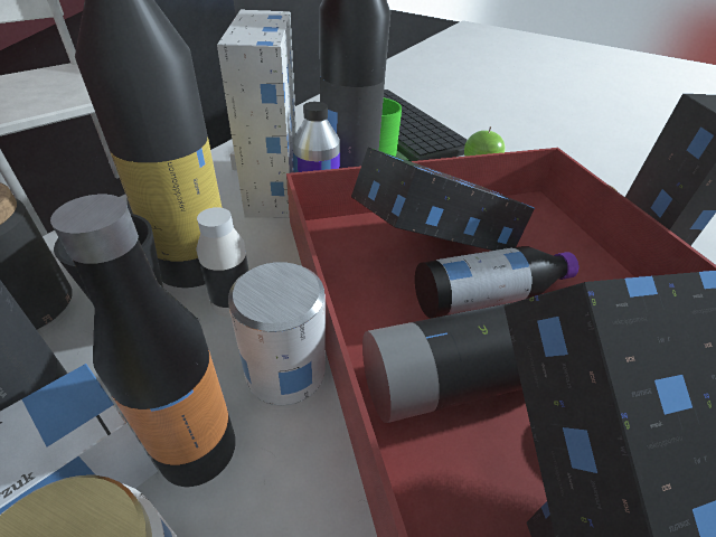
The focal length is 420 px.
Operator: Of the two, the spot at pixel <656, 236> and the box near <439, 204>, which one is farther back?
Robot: the spot at pixel <656, 236>
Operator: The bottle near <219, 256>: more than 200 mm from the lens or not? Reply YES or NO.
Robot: YES
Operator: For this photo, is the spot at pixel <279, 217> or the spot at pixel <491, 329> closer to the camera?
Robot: the spot at pixel <491, 329>
